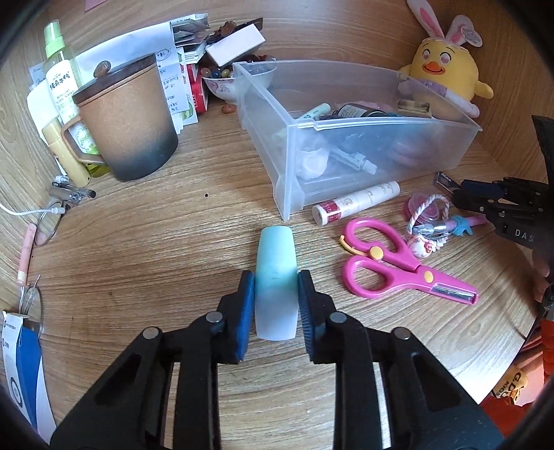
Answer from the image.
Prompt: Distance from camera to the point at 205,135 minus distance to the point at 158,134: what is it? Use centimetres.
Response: 5.7 cm.

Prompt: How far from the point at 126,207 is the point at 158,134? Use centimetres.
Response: 7.6 cm.

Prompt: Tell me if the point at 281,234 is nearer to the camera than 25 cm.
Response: Yep.

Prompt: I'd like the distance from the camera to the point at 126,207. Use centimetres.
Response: 16.5 cm.

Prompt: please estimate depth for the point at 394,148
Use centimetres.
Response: 13.3 cm.

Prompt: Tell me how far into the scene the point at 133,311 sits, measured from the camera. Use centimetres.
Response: 11.3 cm.

